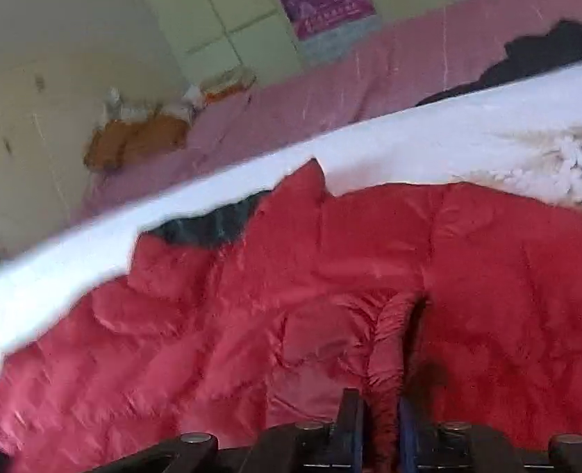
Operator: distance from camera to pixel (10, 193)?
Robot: ~137.1 centimetres
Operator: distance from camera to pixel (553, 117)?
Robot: ~35.2 centimetres
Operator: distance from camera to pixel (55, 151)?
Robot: ~155.8 centimetres
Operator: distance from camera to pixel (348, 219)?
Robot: ~32.2 centimetres
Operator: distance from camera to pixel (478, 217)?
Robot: ~27.0 centimetres
